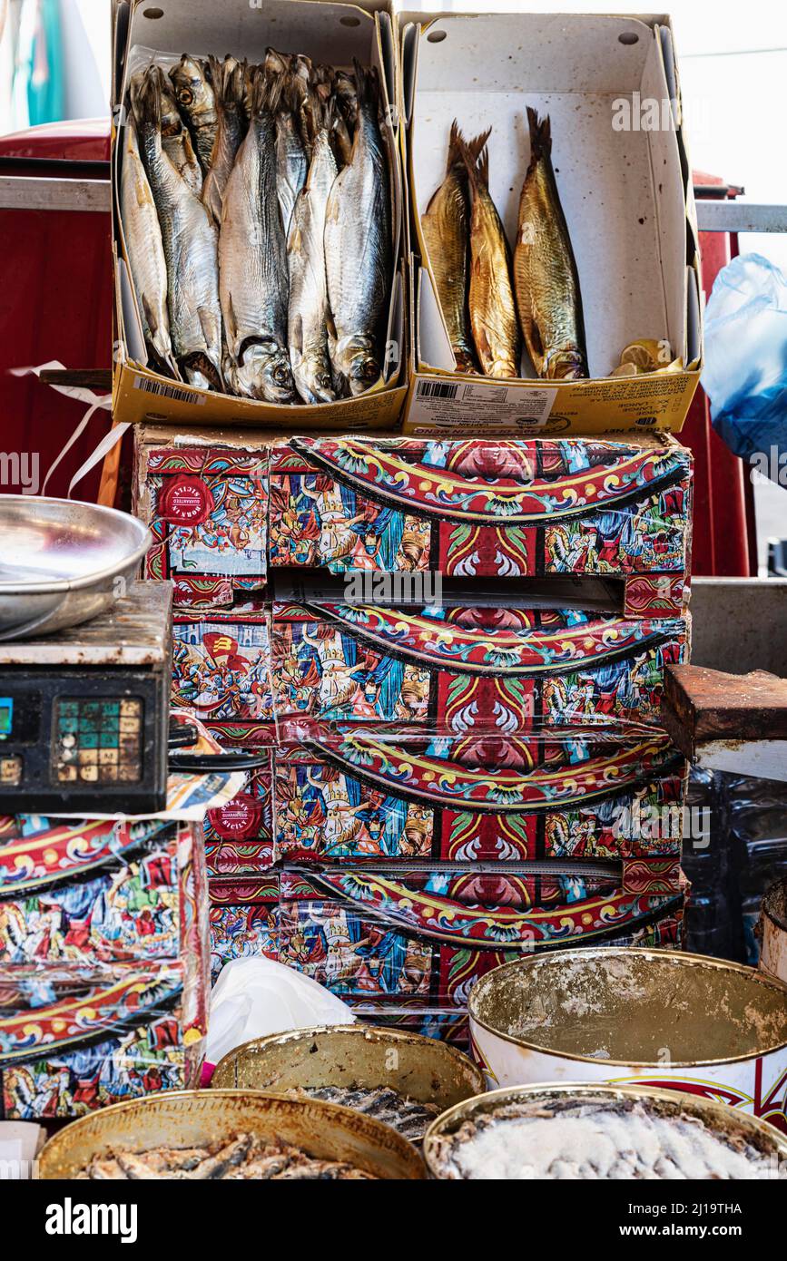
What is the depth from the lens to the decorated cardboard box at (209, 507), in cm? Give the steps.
Opposite edges: (201, 432), (200, 608)
True size parallel to the image plane: about 30.6 cm
Size in pixels = sqrt((201 - 200)^2 + (608 - 432)^2) = 176 px
Focal length: about 1170 px
Distance = focal length * true size / size in pixels = 1170 * 30.6 / 176 = 203.4 cm
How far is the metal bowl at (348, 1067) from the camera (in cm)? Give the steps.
Opposite edges: (220, 1060), (485, 1086)
True size parallel to the image plane: about 38.0 cm
Size in pixels = sqrt((485 - 220)^2 + (1086 - 1060)^2) = 266 px
Distance = focal length * true size / size in pixels = 1170 * 38.0 / 266 = 167.1 cm
